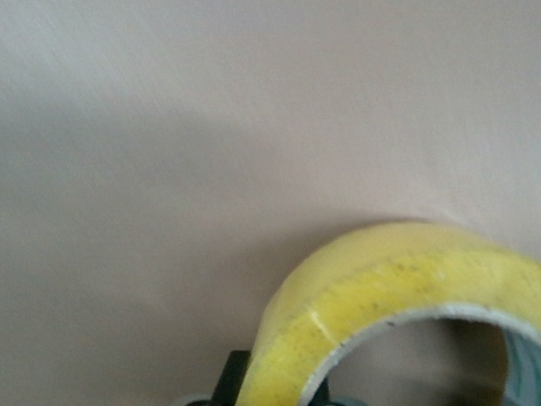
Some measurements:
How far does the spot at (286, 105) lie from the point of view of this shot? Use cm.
That's 15.4 centimeters.
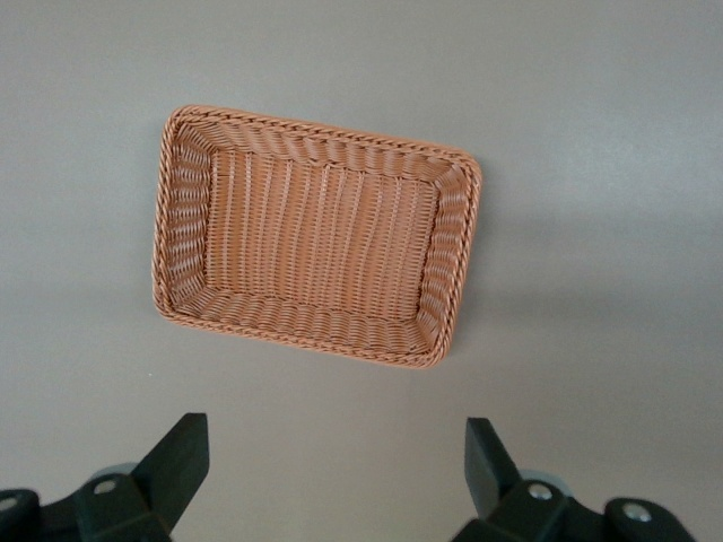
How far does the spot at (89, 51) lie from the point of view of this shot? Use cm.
That's 51.4 centimeters.
